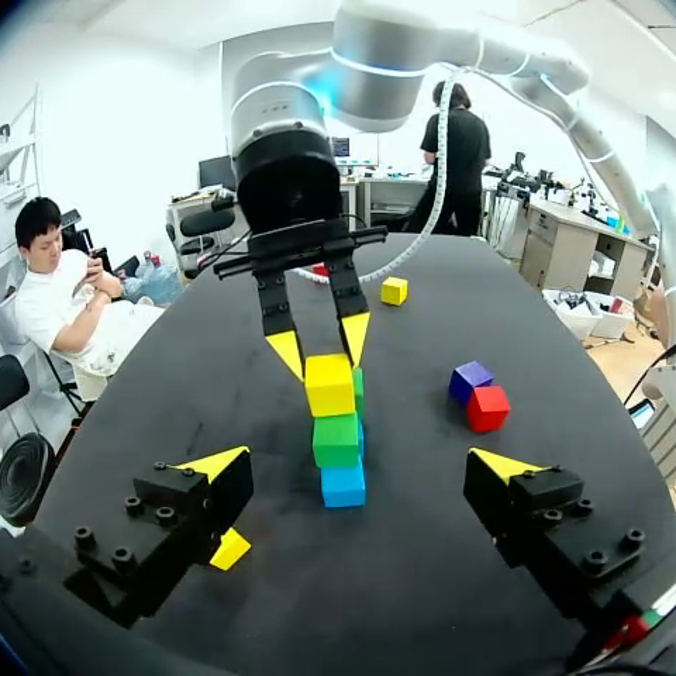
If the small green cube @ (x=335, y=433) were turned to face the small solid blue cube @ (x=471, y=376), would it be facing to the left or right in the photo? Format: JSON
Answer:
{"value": "right"}
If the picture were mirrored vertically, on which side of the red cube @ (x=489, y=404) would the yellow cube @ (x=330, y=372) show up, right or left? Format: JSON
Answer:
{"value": "left"}
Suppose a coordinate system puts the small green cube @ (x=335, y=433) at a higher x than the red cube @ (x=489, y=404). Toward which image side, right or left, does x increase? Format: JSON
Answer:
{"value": "left"}
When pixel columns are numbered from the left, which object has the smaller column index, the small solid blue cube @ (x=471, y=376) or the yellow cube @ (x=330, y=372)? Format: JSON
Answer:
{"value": "the yellow cube"}
